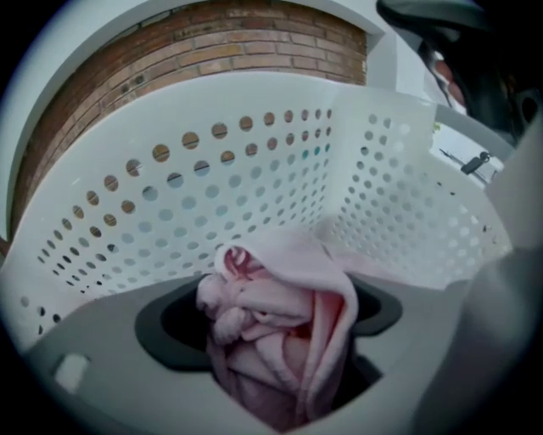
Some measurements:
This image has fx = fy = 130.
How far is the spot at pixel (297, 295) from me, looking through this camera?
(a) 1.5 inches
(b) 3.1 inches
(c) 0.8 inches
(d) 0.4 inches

(b)

